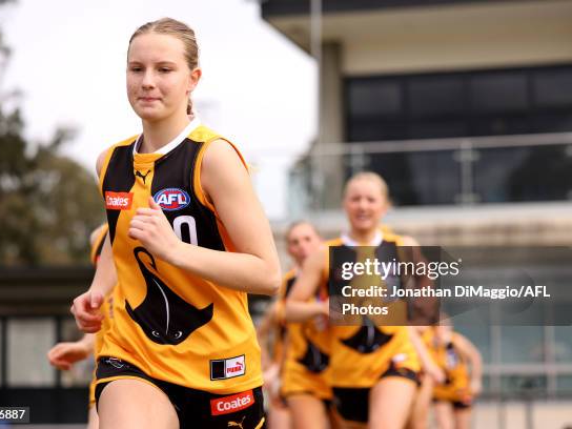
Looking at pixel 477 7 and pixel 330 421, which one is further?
pixel 477 7

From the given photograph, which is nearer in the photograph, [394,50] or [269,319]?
[269,319]

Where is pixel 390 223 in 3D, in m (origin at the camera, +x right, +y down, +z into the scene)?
(1.85, 0.16, 47.26)

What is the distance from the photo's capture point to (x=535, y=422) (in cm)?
3905

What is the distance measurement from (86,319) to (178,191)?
764mm

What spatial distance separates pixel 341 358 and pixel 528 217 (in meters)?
30.7

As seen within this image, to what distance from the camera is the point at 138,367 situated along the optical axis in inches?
365

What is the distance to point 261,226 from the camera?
30.1ft

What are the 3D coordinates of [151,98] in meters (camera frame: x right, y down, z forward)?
(-0.46, -0.40, 9.07)

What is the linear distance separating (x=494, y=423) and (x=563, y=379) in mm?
5713

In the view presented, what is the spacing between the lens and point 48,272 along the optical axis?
1570 inches

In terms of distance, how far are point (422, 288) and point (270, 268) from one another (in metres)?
1.64

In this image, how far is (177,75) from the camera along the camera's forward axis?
359 inches

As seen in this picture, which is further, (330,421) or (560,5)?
(560,5)

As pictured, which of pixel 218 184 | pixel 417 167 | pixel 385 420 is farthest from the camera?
pixel 417 167

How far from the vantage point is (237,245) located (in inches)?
361

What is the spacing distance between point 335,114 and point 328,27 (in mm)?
2866

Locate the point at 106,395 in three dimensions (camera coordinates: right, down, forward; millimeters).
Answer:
(-617, 624, 9169)

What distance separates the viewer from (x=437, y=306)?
1085 centimetres

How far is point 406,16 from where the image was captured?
54.3 meters

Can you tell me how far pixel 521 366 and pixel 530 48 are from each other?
11937mm

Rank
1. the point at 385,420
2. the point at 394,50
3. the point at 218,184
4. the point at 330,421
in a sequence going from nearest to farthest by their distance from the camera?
the point at 218,184 → the point at 385,420 → the point at 330,421 → the point at 394,50

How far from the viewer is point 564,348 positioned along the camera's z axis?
45371mm
